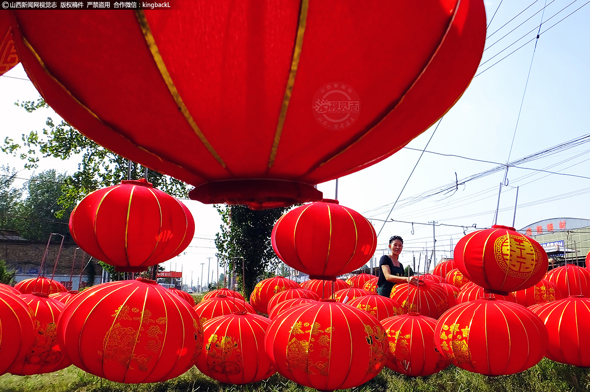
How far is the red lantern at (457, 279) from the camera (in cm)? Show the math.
Edge pixels: (448, 272), (462, 286)
Actual size ≈ 28.2 cm
Size in pixels = √((462 - 448)² + (286 - 272)²) = 20 px
Focal length ≈ 400 px
Distance = focal length · actual size / size in pixels = 400 · 28.2 / 20 = 564.0 cm
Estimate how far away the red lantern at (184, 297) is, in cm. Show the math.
Edge pixels: (170, 287), (194, 305)
Actual size ≈ 35.8 cm
Size in pixels = √((194 - 170)² + (305 - 287)²) = 30 px
Distance = focal length · actual size / size in pixels = 400 · 35.8 / 30 = 477.3 cm
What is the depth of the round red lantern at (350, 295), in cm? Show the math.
Edge pixels: (334, 299), (369, 291)
Actual size ≈ 37.1 cm
Size in pixels = √((369 - 334)² + (299 - 291)²) = 36 px
Distance = focal length · actual size / size in pixels = 400 · 37.1 / 36 = 412.2 cm
